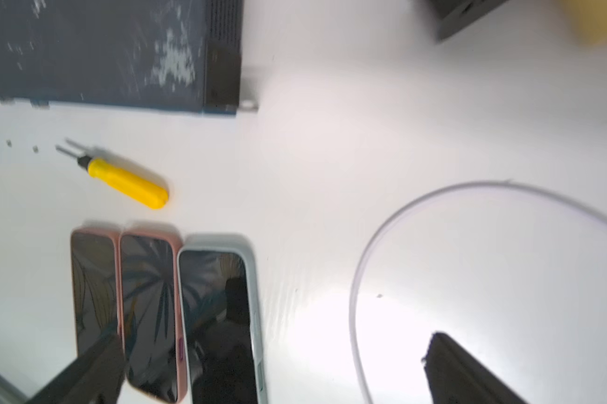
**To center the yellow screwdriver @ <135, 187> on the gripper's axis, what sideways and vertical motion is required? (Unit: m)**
left by 0.13; down by 0.06

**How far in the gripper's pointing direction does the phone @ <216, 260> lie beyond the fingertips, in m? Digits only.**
0.14

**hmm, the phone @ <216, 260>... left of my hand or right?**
left

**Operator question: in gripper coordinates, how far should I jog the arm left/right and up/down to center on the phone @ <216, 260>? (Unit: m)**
left by 0.05; down by 0.09

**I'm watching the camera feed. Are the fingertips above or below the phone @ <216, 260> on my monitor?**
below

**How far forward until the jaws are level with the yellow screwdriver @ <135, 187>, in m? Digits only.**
0.19

